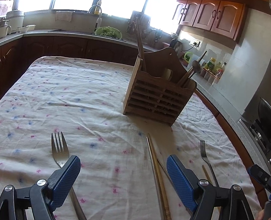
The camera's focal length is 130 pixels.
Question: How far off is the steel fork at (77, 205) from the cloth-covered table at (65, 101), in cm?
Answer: 23.0 centimetres

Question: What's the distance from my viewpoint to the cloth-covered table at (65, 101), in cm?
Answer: 27.5 centimetres

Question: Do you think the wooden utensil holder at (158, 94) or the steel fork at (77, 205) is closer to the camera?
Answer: The steel fork

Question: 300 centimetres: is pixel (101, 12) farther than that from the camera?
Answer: No

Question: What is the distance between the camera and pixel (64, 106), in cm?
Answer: 26.2 centimetres

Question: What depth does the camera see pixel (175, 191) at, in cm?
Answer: 19.1 centimetres

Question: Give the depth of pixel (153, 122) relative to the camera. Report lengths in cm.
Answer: 33.3 centimetres

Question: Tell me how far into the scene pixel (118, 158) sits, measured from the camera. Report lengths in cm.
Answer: 21.2 centimetres

